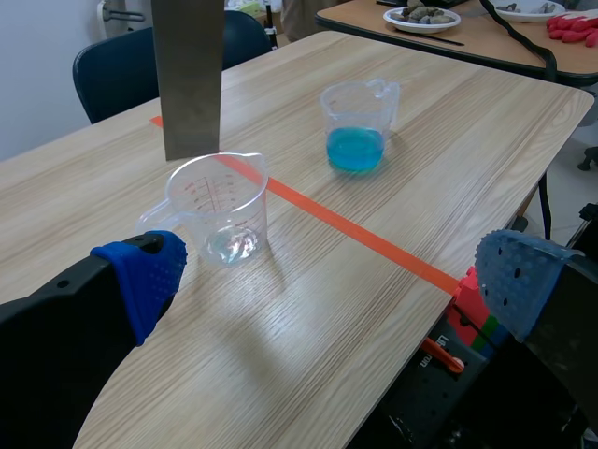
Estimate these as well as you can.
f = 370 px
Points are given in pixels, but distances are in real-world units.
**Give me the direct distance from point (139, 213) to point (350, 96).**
30.8 cm

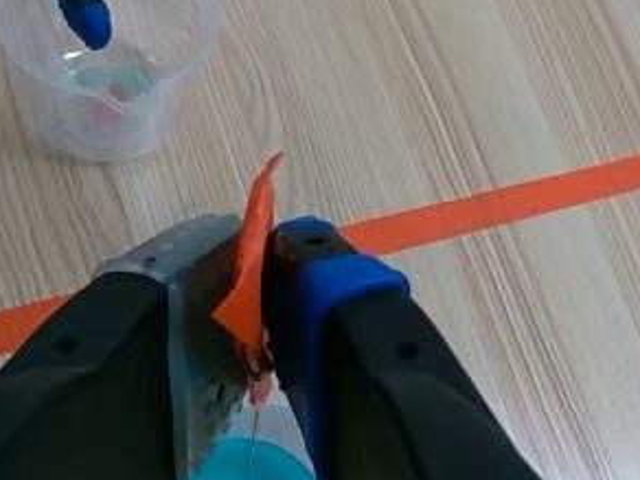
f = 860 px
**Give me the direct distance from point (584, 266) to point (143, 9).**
28.0 cm

